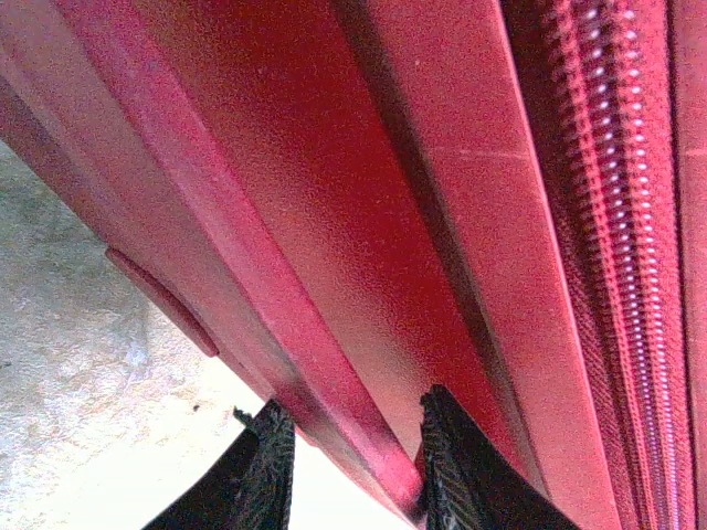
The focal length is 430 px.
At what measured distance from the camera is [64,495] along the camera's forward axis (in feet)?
0.350

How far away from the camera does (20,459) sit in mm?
100

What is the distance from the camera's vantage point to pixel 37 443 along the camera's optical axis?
0.338 feet

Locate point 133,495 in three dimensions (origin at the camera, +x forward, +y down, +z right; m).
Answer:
(0.121, 0.065, -0.063)

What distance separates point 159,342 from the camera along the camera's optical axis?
13.2cm

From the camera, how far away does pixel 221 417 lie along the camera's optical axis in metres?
0.148

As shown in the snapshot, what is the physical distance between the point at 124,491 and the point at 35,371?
0.042 metres

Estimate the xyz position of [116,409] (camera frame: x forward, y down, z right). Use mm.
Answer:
(119, 40, -67)

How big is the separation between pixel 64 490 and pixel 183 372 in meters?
0.042

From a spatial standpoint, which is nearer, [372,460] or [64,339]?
[372,460]

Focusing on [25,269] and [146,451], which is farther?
[146,451]

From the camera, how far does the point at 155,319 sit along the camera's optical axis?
0.132 metres

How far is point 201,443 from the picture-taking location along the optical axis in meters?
0.141

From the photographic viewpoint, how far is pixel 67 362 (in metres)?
0.110

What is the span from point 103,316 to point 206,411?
47 mm

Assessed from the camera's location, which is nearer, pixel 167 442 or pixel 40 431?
pixel 40 431

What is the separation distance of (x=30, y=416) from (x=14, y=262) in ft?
0.122
